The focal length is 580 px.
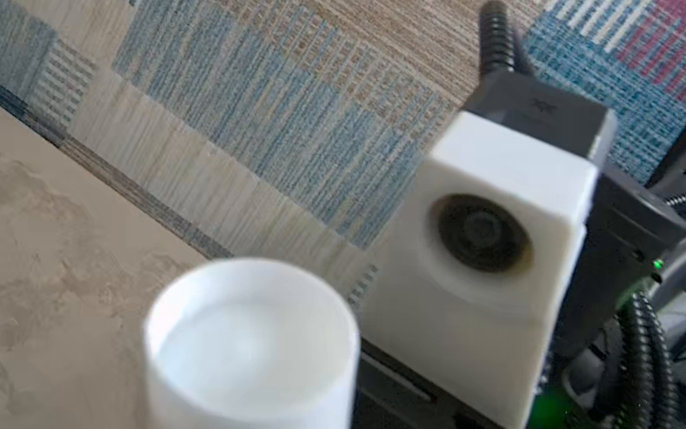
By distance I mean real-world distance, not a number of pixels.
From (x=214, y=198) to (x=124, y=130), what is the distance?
0.147 metres

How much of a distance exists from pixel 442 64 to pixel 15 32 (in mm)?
553

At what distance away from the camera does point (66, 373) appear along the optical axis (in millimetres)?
466

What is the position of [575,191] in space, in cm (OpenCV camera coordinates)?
(4.3, -0.5, 12.1)

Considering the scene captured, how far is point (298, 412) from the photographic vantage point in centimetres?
6.3

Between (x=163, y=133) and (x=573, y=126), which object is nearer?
(x=573, y=126)

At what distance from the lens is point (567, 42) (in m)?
0.661

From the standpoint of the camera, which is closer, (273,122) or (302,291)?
(302,291)

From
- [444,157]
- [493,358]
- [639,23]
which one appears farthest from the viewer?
[639,23]

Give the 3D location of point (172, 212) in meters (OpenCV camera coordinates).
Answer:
(-0.237, -0.003, 0.776)

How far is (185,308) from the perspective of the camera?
0.070m

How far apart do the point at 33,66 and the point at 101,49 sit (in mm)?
107

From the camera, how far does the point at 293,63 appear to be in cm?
68.9

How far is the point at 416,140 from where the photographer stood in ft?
2.333

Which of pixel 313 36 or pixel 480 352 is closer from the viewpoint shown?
pixel 480 352

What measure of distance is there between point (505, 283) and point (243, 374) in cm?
8.5

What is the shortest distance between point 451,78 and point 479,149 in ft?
1.900

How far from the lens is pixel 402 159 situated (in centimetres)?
72.1

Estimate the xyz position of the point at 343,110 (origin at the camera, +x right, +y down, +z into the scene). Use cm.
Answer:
(-0.5, -11.9, 70.5)

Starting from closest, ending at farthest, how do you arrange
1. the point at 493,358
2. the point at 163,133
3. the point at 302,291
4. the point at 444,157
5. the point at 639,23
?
the point at 302,291 → the point at 444,157 → the point at 493,358 → the point at 639,23 → the point at 163,133

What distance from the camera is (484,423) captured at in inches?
6.40

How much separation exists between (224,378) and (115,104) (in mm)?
742

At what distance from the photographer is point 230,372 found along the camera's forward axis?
64 mm
